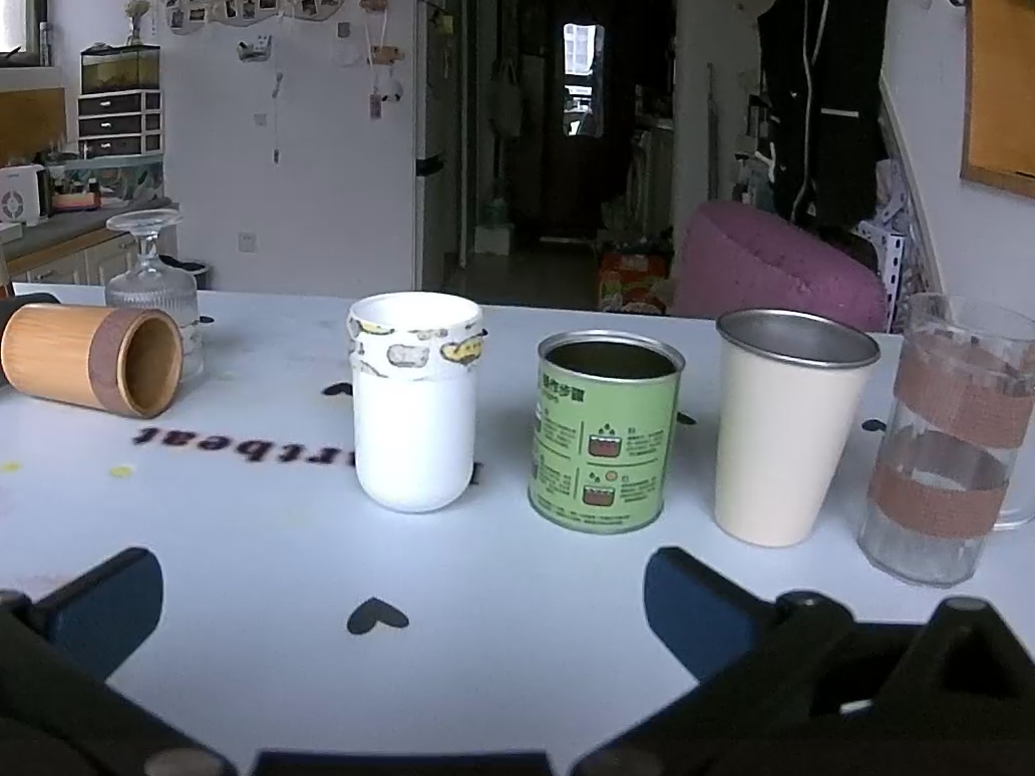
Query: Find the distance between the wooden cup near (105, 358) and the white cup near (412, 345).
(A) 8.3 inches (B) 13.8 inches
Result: A
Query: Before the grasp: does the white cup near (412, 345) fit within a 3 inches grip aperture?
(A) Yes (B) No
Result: A
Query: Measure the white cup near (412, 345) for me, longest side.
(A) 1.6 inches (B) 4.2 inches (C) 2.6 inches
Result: B
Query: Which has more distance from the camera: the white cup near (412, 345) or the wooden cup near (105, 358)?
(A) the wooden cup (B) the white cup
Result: A
